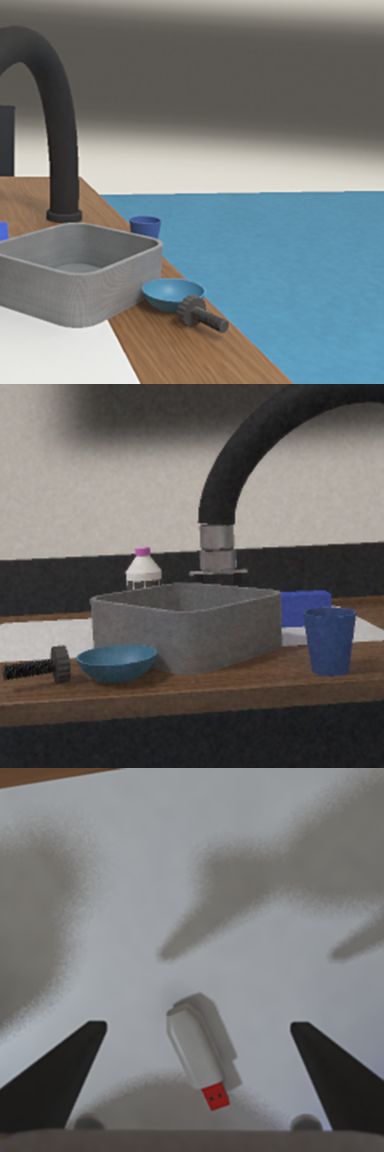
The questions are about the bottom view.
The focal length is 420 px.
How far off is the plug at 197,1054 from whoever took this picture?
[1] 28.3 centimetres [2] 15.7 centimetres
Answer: 2
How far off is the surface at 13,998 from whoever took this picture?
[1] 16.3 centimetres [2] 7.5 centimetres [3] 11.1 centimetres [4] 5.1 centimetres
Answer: 1
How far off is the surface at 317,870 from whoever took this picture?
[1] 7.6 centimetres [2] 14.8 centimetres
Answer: 2
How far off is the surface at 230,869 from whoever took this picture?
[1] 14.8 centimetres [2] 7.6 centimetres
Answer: 1
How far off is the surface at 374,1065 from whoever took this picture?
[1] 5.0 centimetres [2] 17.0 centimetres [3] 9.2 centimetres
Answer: 2
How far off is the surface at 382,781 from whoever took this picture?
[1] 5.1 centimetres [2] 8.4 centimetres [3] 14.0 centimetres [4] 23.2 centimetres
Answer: 3
